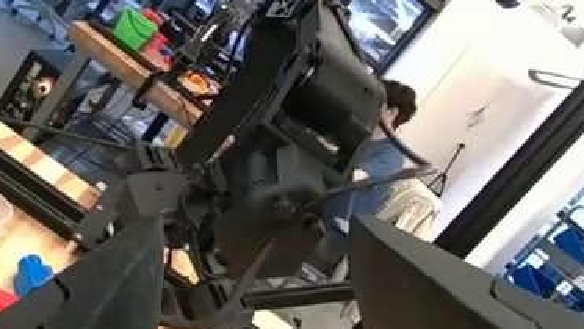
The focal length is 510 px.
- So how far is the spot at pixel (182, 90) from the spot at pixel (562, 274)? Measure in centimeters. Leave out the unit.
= 376.6
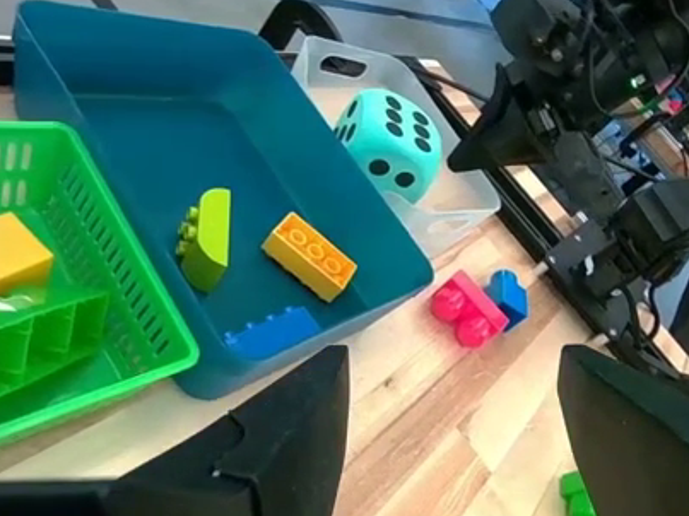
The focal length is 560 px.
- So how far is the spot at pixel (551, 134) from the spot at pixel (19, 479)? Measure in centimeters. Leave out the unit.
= 33.8
